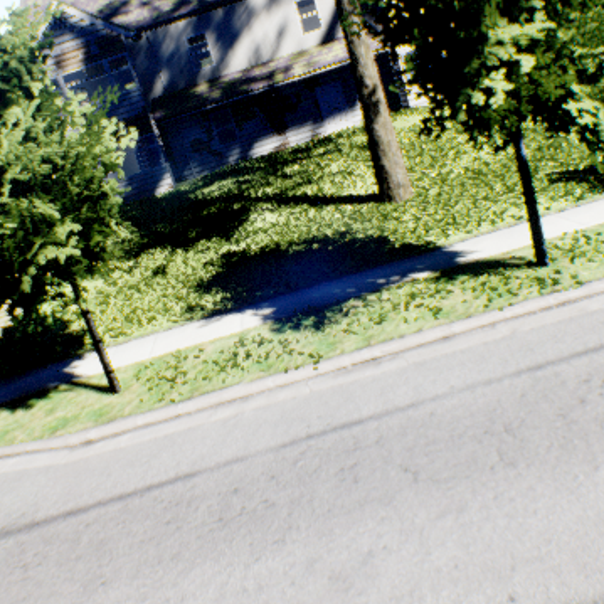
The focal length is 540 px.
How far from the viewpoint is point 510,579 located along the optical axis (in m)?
4.46

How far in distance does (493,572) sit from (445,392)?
2.40 metres

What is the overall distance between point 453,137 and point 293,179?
17.5 feet

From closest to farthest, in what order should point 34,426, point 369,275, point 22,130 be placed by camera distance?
point 22,130
point 34,426
point 369,275

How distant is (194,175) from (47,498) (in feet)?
62.5

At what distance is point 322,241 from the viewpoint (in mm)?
12899

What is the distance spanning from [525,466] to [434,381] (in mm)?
1730

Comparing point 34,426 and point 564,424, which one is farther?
point 34,426

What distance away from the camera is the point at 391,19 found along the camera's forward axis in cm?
663

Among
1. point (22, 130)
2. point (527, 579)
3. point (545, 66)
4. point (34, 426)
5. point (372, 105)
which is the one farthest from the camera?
point (372, 105)

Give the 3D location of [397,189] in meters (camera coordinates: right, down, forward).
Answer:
(2.38, -2.92, 13.77)

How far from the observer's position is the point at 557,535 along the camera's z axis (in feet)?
15.4

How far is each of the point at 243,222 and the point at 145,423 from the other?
8540 millimetres

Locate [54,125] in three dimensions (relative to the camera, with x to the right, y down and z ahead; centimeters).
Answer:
(-342, -244, 683)

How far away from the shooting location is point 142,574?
5313mm

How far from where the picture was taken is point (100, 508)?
6.35 metres

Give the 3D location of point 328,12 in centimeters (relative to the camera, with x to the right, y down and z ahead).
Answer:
(119, -1269, 2229)

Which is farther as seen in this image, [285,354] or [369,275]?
[369,275]

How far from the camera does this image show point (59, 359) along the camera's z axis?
10912 mm

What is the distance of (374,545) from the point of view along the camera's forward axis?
5.00 m

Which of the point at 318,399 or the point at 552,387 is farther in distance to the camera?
the point at 318,399

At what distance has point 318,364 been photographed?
310 inches

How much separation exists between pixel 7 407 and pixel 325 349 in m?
5.78
